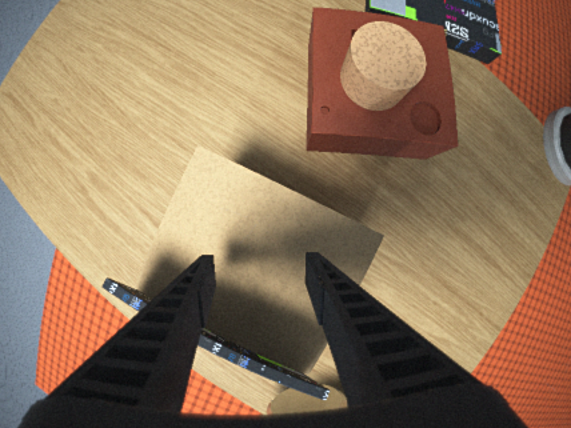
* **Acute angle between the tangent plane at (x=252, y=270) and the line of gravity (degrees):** 90
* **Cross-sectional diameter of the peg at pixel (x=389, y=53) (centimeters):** 4.7
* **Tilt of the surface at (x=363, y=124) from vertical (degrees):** 90
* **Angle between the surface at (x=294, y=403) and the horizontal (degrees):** 90
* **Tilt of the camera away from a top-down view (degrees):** 0
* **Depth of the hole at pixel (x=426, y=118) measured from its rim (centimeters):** 0.5
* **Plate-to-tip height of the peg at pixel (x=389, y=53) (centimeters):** 3.8
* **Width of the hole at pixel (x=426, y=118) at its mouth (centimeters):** 2.5
